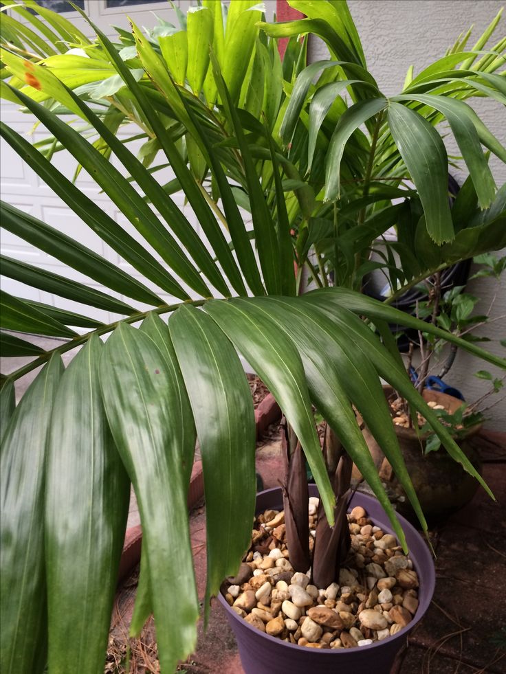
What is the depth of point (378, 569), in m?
1.021
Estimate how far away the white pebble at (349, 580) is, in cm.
101.5
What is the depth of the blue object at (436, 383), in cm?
175.6
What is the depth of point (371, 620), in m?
0.922
